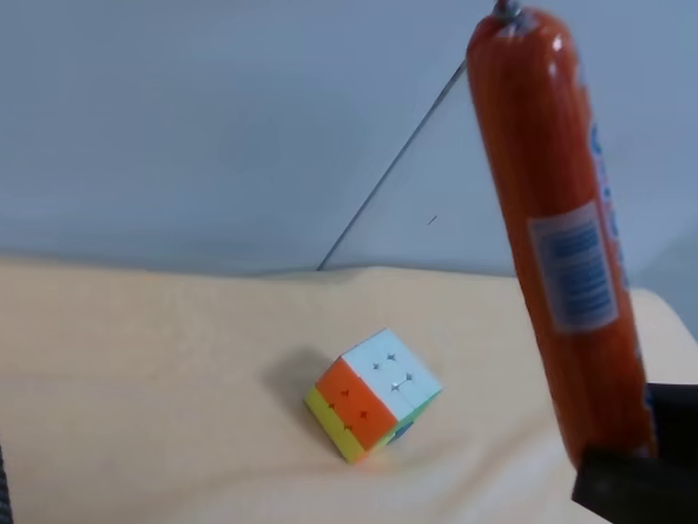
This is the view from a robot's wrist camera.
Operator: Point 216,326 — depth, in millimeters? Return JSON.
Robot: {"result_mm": 584}
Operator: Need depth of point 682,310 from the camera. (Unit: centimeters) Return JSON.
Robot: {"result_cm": 112.5}
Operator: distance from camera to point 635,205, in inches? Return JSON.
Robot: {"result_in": 32.8}
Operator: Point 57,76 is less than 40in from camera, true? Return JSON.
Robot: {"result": true}
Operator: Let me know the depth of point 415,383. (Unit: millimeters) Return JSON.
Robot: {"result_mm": 555}
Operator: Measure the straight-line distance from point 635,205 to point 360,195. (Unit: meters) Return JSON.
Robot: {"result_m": 0.325}
